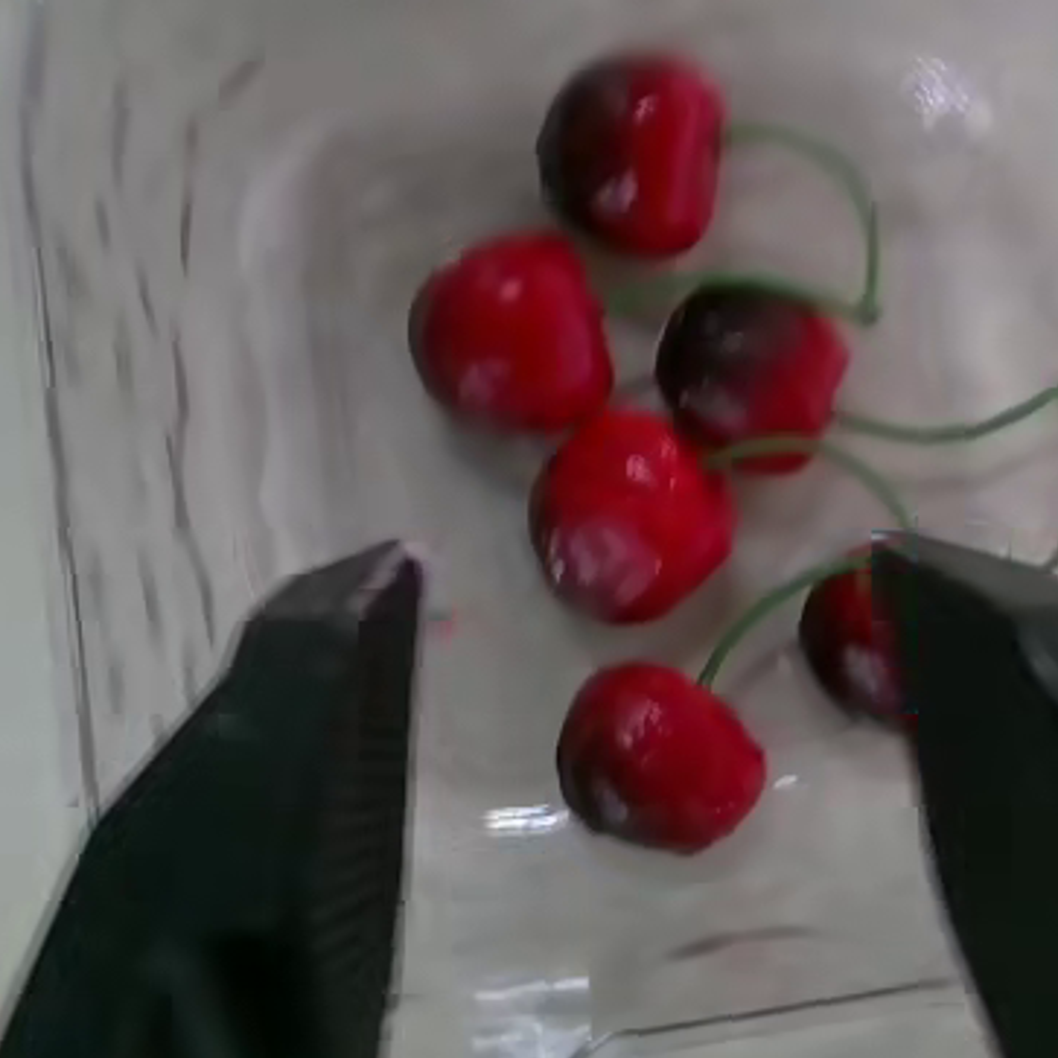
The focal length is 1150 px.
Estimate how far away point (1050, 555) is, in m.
0.19
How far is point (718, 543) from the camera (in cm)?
17.7
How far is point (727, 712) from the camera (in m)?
0.18
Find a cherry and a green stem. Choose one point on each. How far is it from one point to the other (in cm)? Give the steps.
Cherry: pixel (657, 759), depth ≈ 17.1 cm
Green stem: pixel (750, 132), depth ≈ 19.4 cm
Difference in the image plane ≈ 10.2 cm
Depth difference = 19.4 − 17.1 = 2.3 cm
Distance = √(difference in the image plane² + depth difference²) = √(10.2² + 2.3²) = 10.5 cm
